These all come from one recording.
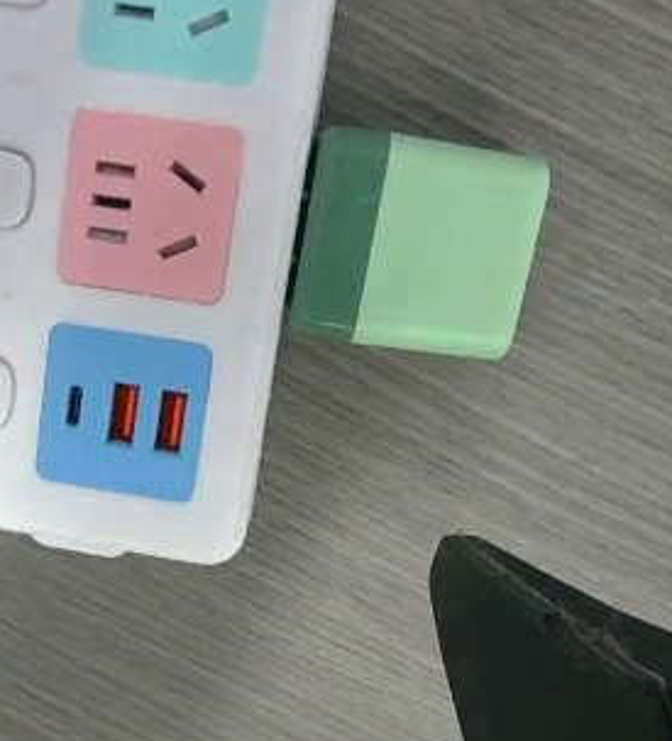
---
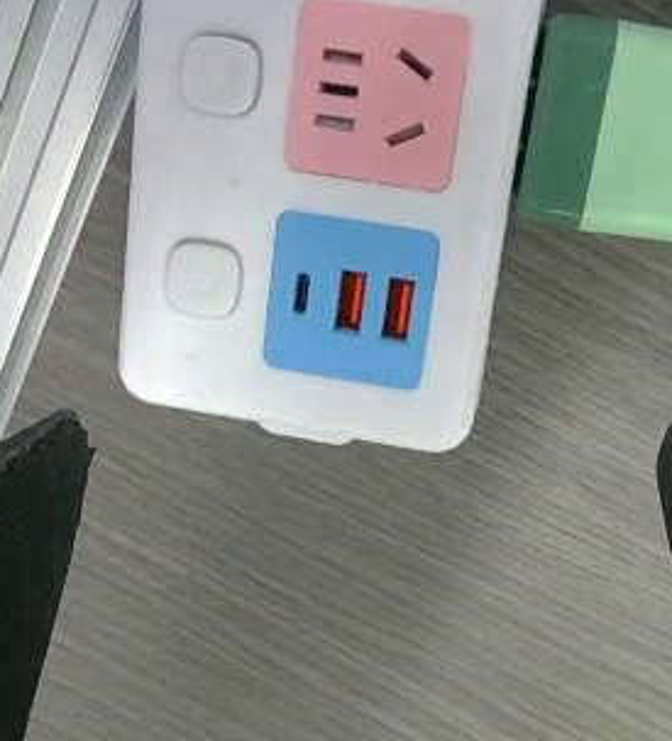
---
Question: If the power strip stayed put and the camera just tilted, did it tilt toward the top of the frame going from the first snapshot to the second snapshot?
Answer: No.

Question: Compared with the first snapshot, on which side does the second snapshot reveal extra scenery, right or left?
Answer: Left.

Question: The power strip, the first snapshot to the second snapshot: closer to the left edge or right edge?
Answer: Right edge.

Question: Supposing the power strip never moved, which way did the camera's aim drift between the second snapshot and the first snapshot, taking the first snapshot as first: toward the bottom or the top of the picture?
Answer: The bottom.

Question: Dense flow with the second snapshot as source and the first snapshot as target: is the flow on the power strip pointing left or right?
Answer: Left.

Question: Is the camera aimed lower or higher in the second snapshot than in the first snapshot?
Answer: Lower.

